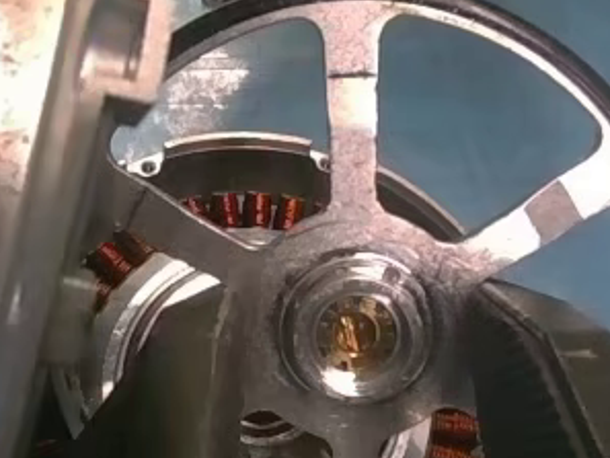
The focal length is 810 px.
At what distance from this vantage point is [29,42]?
0.213ft

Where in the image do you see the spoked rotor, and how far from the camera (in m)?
(395, 319), 0.103 m

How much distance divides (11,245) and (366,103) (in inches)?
2.11

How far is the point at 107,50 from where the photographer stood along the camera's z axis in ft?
0.236

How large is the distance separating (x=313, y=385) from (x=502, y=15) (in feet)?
0.176

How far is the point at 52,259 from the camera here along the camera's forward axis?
2.48 inches

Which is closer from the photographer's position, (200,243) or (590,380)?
(590,380)

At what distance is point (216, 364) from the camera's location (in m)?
0.078

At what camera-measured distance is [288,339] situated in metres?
0.102

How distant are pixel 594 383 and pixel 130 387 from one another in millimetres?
43

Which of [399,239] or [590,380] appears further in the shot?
[399,239]

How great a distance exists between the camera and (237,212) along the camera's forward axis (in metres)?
0.145

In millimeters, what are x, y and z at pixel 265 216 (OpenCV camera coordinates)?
(-7, -2, 145)

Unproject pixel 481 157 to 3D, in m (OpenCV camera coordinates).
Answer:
(0.047, -0.019, 0.218)

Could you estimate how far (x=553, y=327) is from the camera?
0.272 feet

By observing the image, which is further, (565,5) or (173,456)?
(565,5)

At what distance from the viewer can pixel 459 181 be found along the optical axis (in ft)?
0.695
